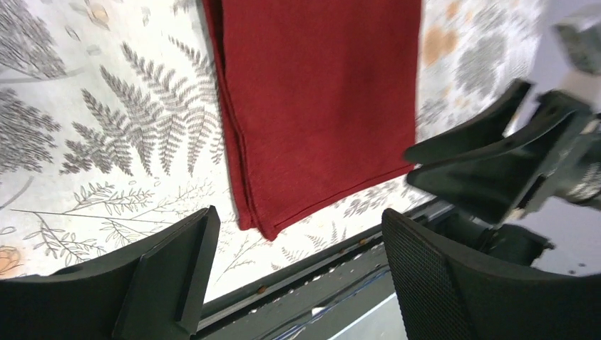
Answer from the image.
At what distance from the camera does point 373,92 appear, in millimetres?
337 millimetres
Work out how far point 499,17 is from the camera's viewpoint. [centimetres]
47.1 centimetres
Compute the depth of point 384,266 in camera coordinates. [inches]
18.8 inches
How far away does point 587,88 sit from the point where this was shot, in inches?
9.0 inches
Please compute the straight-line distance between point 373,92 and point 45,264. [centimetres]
31.9 centimetres
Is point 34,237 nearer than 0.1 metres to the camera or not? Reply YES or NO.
NO
